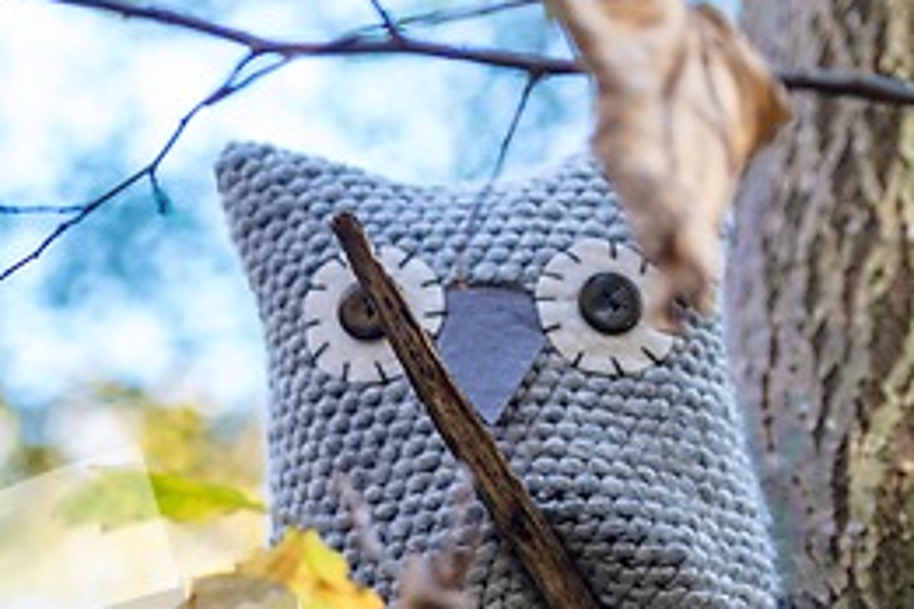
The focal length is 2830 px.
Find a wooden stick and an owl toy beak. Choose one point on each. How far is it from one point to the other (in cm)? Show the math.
Wooden stick: pixel (509, 495), depth ≈ 106.4 cm
Owl toy beak: pixel (492, 344), depth ≈ 111.4 cm
Offset across the image ≈ 6.2 cm
Depth offset = 111.4 - 106.4 = 5.0 cm
Distance = √(offset across the image² + depth offset²) = √(6.2² + 5.0²) = 8.0 cm
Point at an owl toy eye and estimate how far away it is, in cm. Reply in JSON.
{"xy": [600, 309], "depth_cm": 112.1}
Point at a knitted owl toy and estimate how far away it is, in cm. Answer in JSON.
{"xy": [541, 404], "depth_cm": 111.1}
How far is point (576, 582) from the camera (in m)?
1.102
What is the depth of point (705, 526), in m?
1.118
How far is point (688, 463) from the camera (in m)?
1.124
